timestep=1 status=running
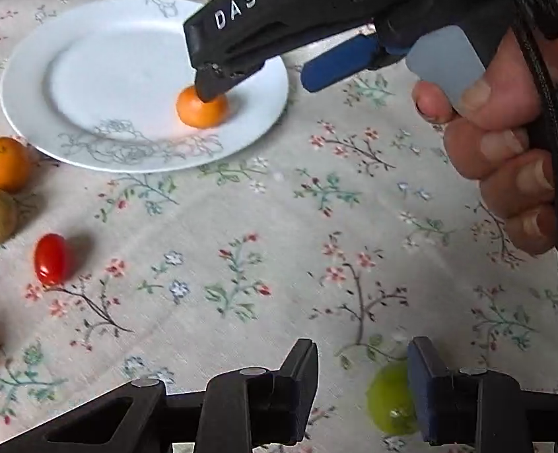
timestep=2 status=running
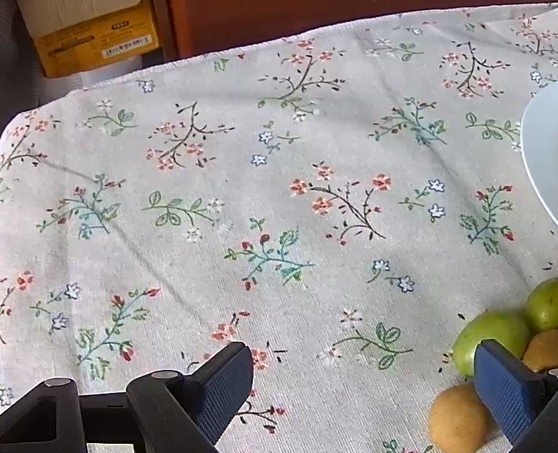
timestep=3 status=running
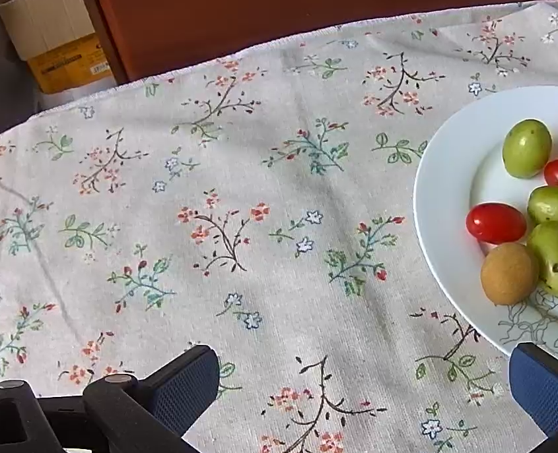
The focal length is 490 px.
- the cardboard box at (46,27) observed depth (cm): 44.2
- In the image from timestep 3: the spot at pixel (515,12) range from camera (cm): 34.1
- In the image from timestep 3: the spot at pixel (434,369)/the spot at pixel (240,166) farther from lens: spot at pixel (240,166)
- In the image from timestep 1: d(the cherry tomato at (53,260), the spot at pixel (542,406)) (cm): 21.1
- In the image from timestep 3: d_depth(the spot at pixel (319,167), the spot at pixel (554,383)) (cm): 18.9
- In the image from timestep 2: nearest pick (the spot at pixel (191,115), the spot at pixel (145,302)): spot at pixel (145,302)
